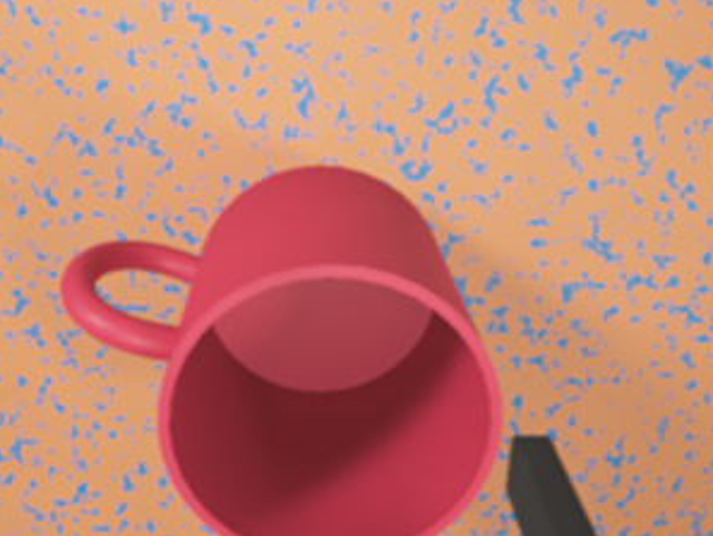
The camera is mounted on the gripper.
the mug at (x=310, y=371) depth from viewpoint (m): 0.319
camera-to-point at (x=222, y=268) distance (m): 0.232
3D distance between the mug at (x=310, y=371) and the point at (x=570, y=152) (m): 0.121
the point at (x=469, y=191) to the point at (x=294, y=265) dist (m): 0.111
